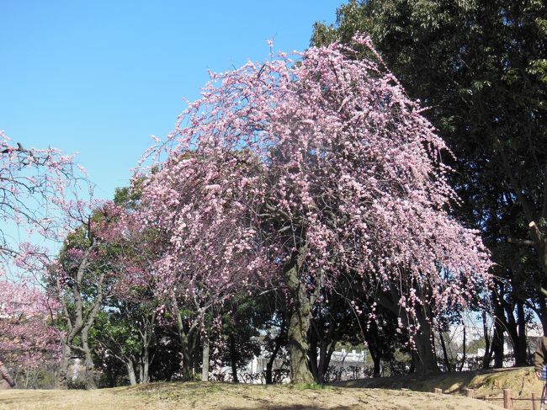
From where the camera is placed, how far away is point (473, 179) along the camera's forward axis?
18312mm

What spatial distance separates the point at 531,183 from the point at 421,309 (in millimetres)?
5875

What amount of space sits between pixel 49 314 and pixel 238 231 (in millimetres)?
18331

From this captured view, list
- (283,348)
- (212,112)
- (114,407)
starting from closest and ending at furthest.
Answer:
(114,407), (212,112), (283,348)

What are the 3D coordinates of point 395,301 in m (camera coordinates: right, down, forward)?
(4.21, 3.32, 17.58)

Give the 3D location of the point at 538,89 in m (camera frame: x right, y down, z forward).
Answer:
(7.03, -3.06, 13.59)

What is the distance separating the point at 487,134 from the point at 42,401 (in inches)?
536

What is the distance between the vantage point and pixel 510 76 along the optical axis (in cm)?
1380

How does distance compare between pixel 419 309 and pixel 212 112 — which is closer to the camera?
pixel 212 112

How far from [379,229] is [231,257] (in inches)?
116

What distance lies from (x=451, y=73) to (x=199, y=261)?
10.2m

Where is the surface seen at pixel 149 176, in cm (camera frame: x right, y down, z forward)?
(-259, -60, 1066)

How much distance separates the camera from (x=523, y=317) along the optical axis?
21.9 meters

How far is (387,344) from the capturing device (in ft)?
94.8

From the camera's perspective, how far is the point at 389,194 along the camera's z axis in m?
10.0

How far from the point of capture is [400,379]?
20.1 meters

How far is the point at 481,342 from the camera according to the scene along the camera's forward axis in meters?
41.7

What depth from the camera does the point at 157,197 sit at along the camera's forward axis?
33.0 feet

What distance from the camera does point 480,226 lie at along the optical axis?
18.4m

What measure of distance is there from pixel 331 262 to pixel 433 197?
2497 mm

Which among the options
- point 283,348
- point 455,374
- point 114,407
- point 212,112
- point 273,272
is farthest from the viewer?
point 283,348

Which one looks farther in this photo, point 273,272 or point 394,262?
point 273,272

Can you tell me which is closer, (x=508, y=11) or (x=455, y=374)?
(x=508, y=11)
